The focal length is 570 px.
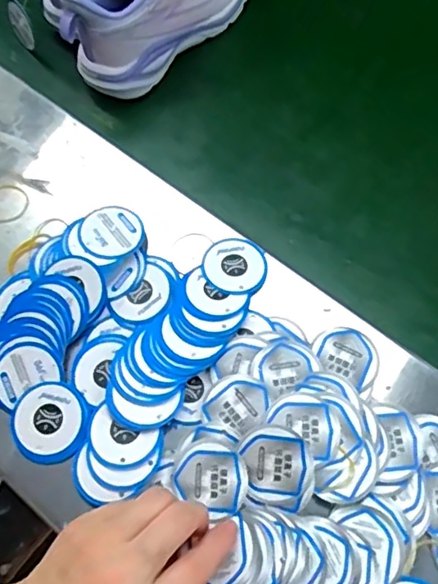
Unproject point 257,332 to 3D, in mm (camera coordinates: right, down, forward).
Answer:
(27, 29, 407)

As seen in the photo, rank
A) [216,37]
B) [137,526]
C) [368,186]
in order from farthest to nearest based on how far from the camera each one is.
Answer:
[216,37] → [368,186] → [137,526]

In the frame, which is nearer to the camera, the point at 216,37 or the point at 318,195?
the point at 318,195

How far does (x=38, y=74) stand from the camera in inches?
21.36

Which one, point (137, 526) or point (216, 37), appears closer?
point (137, 526)

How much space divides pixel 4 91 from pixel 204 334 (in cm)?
28.6

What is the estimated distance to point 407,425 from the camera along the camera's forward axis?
375 mm

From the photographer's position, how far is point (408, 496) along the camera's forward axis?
36.0 centimetres

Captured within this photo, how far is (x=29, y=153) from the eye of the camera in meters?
0.490

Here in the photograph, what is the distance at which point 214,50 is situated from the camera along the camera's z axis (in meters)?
0.538

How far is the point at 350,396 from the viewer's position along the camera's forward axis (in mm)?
381

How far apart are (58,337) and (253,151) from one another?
0.748 feet

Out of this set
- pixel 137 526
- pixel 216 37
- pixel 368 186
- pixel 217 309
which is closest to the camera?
pixel 137 526

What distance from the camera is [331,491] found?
360mm

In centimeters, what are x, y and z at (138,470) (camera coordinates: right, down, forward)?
(-5.1, 11.4, 37.4)

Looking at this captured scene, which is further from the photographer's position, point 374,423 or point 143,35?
point 143,35

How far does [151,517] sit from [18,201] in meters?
0.296

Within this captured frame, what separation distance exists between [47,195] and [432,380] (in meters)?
0.352

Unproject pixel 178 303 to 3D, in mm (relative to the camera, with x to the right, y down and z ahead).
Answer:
(-29, 8, 410)

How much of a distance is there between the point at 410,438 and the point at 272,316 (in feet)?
0.401

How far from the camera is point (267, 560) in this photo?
1.132ft

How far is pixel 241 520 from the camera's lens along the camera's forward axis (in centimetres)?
35.6

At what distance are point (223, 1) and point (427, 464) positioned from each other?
430mm
